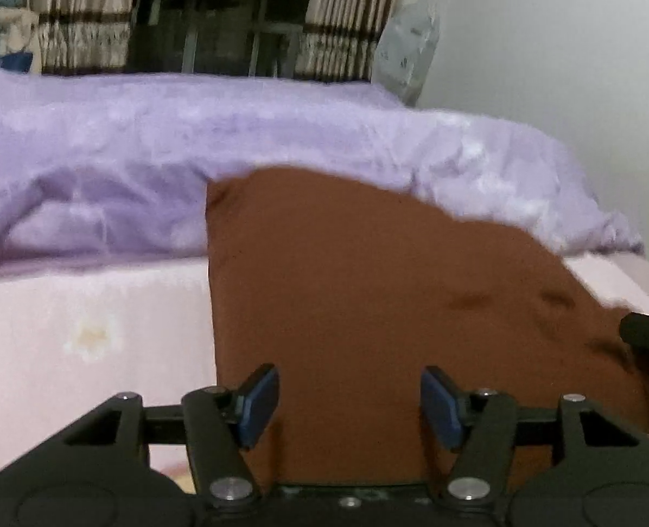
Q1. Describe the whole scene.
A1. A brown pillow or cushion rests on a bed with a pale pink sheet, and a bunched-up purple cover lies behind it. The black jaws of a gripper with blue tips reach in from the bottom of the view. Patterned curtains hang in front of a dark window at the back, beside a plain pale wall.

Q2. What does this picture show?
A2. It shows a gripper's open black and blue jaws in front of a brown cushion-like item on a bed with pink and purple bedding.

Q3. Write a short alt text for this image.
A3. A robot gripper faces a brown cushion on a bed.

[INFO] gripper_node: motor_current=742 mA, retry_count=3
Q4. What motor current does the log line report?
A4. The log line reports a motor current of 742 mA.

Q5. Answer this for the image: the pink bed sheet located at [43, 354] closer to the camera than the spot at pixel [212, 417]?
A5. nope

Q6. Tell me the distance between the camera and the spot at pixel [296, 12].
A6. approximately 295.6 centimetres

